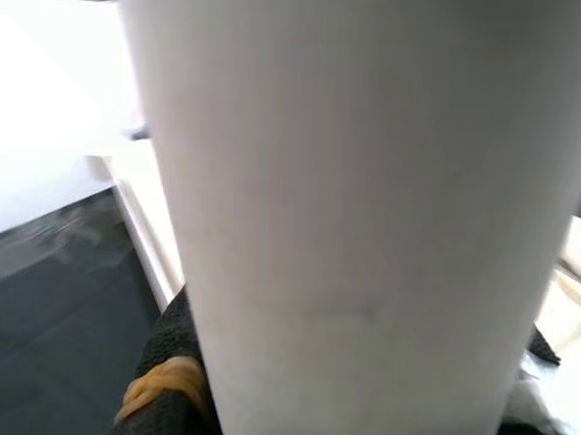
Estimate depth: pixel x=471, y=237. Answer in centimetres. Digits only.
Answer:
5.2
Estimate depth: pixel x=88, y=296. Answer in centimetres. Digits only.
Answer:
27.8
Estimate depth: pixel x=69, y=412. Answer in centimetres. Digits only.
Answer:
20.6
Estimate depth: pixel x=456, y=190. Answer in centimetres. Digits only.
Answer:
5.0
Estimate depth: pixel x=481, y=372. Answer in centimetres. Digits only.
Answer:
6.1
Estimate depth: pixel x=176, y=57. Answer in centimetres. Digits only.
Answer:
5.1
